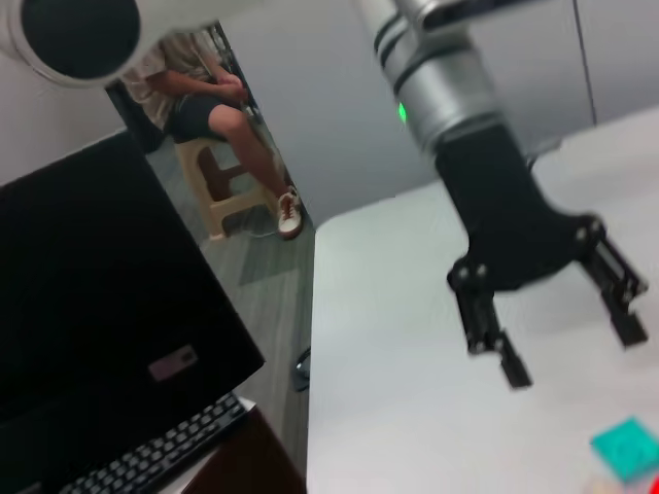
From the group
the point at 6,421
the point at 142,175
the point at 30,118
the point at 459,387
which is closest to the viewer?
the point at 459,387

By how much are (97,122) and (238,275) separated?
1132 mm

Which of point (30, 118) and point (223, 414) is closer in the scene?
point (223, 414)

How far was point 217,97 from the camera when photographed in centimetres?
227.0

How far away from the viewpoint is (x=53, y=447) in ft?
2.261

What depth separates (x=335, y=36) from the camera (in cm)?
73.8

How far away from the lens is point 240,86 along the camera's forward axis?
2319 mm

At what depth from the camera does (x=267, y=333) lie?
182.2 cm

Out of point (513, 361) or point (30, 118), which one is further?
point (30, 118)

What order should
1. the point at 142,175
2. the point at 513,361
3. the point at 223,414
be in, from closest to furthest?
the point at 513,361, the point at 142,175, the point at 223,414

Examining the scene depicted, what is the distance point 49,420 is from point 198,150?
5.843ft

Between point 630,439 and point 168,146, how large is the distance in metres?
3.604

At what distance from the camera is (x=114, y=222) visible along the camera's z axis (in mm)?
577

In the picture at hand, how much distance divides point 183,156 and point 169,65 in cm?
33.1

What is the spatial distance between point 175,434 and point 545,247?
0.593 metres

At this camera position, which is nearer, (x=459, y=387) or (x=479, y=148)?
(x=479, y=148)

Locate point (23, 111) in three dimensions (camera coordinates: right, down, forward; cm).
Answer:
(-124.4, -55.2, 250.7)

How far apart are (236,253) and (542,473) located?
1.988 metres

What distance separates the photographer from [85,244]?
1.895 feet

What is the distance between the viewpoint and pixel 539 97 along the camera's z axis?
746mm

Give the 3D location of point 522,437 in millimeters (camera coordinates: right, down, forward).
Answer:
(121, 122, 410)

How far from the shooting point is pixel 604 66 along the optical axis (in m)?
0.719

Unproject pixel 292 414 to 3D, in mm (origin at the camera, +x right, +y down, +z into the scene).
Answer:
(-105, 399, 1521)
